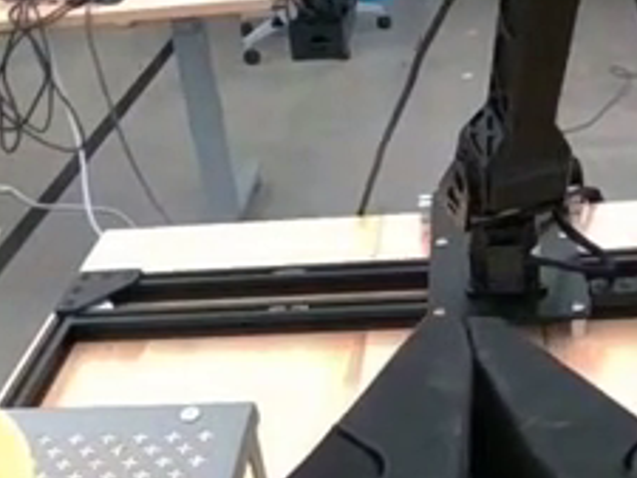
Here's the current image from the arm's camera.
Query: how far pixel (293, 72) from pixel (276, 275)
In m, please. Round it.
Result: Close to 2.92 m.
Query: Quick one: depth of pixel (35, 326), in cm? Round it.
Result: Roughly 238 cm.
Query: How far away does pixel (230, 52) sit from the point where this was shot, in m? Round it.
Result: 3.93 m.
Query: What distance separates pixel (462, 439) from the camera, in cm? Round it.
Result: 8 cm or so.
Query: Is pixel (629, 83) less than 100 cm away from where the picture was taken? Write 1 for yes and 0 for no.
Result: 0
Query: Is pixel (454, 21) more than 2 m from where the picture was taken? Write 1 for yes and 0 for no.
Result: 1
